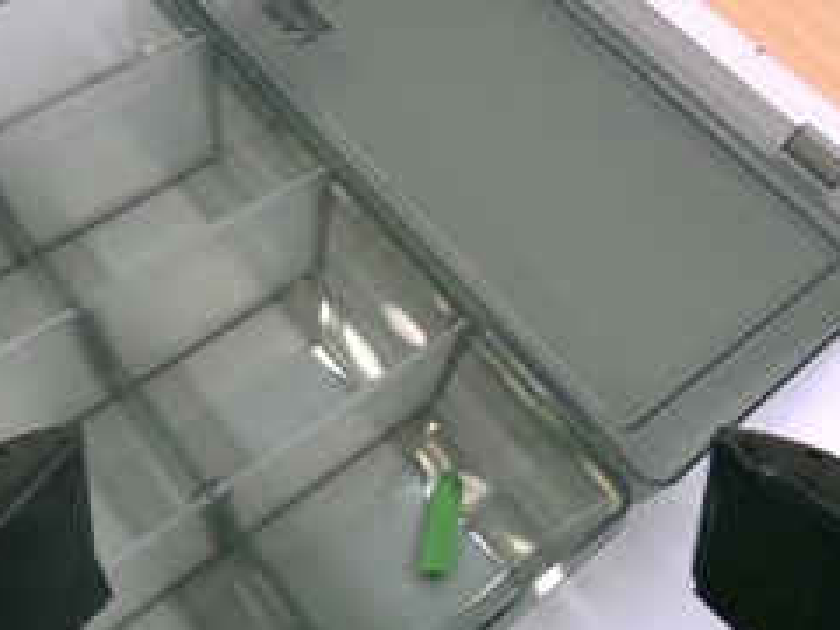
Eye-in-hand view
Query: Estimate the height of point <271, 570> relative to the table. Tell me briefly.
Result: Point <271, 570> is 0 mm above the table.
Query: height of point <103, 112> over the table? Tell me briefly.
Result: Relative to the table, the height of point <103, 112> is 34 mm.
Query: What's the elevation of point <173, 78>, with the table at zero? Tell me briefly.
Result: Relative to the table, the height of point <173, 78> is 35 mm.
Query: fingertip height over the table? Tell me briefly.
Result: To bring its tips level with the table, the hand must descend 71 mm.
